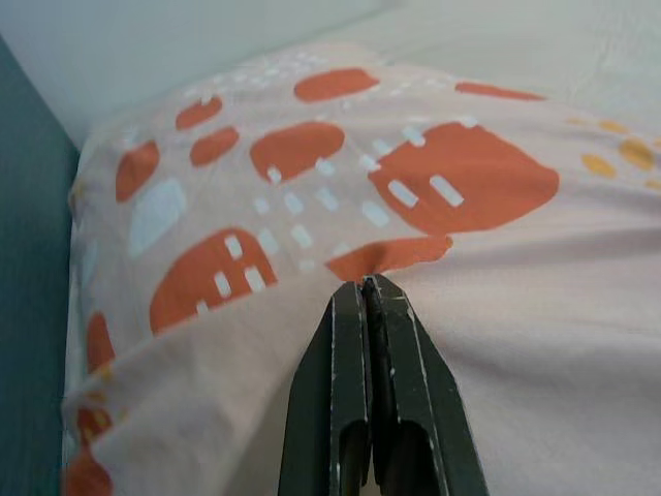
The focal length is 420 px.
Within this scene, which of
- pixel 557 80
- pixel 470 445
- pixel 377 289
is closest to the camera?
pixel 470 445

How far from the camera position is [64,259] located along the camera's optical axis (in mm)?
450

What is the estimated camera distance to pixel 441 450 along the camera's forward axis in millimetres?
61

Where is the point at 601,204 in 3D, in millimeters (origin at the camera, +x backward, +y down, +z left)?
(-148, -15, -95)

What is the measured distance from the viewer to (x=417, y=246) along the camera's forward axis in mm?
145

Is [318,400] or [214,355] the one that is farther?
[214,355]

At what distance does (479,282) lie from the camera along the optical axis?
0.12 metres

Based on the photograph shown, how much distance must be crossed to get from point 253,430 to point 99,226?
9.18 inches

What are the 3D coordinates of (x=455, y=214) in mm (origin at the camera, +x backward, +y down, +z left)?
(-155, -11, -45)

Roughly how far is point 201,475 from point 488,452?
0.233ft

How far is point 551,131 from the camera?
0.18 metres

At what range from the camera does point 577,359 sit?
0.331 ft

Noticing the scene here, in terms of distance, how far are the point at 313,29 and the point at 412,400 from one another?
89.1 centimetres

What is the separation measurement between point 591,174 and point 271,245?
5.15 inches

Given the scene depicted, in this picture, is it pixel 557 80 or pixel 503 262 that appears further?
pixel 557 80

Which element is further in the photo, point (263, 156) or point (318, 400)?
point (263, 156)

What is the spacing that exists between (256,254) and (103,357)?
90 mm

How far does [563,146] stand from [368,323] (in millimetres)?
140

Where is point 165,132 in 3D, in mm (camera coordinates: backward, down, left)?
(-314, -84, 126)

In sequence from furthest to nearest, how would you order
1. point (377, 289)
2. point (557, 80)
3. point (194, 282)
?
point (557, 80) > point (194, 282) > point (377, 289)

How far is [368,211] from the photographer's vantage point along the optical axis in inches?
7.00

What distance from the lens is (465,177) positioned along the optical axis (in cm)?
17.3

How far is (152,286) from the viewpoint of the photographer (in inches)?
7.81
